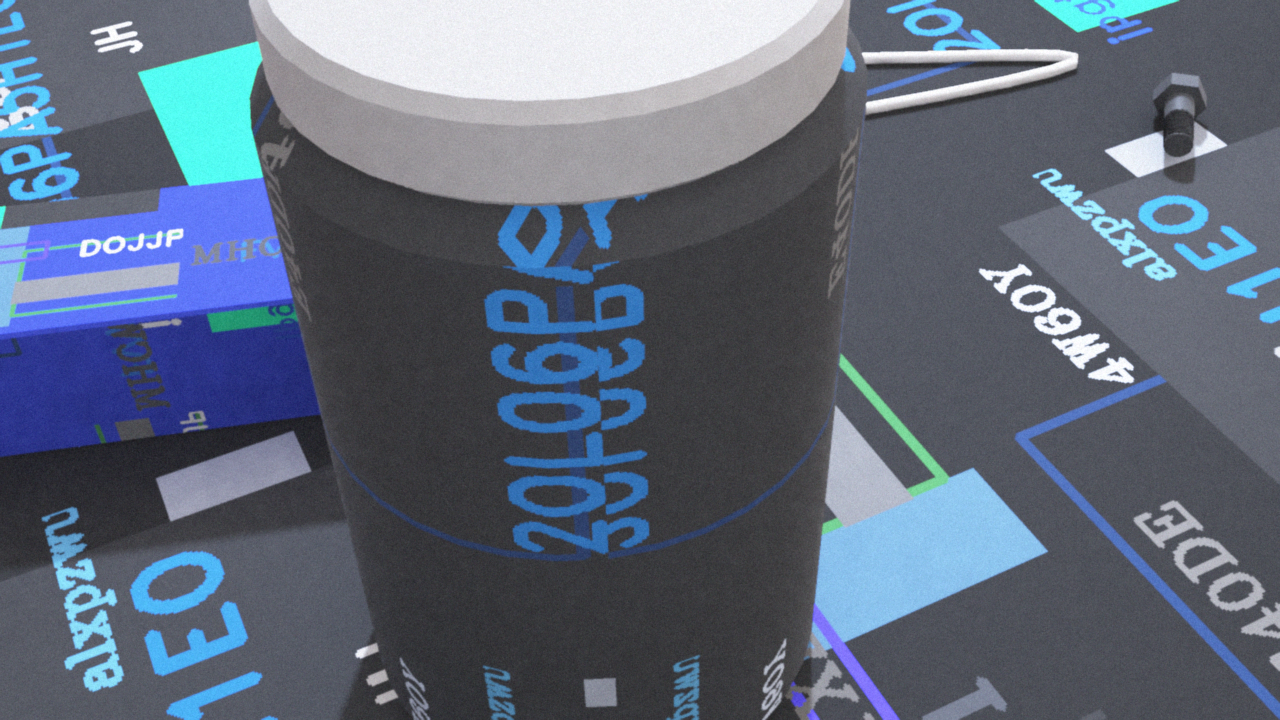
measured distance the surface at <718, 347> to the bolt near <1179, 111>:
0.26 metres
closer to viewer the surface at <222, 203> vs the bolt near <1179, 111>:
The surface at <222, 203>
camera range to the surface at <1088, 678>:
0.28 metres
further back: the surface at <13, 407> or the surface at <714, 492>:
The surface at <13, 407>
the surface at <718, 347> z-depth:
0.19 metres
